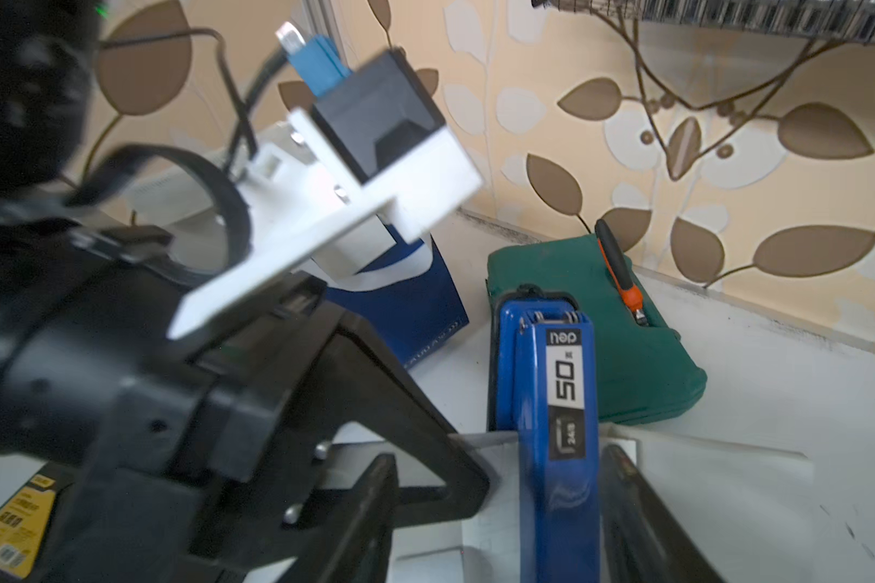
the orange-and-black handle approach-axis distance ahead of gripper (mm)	303
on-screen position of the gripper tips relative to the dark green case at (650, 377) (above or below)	below
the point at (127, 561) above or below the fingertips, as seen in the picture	below
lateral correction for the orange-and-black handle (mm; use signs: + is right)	161
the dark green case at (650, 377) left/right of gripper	right
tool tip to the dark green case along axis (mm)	216
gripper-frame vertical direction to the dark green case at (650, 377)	down
